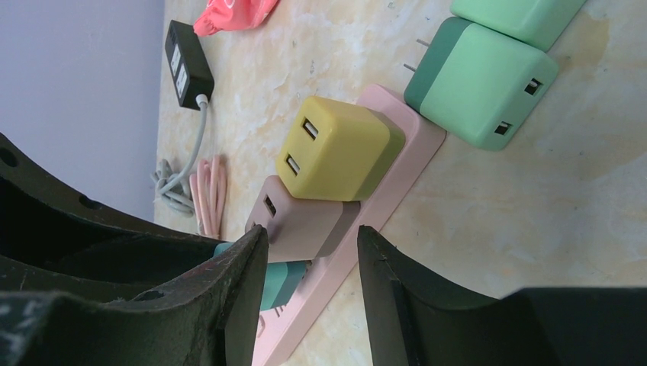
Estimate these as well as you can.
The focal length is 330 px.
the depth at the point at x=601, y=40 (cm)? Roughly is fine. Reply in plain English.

Roughly 12 centimetres.

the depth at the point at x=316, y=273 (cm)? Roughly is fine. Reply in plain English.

Roughly 20 centimetres.

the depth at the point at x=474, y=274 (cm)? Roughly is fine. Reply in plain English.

Roughly 15 centimetres.

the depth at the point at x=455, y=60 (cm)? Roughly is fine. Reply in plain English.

Roughly 13 centimetres.

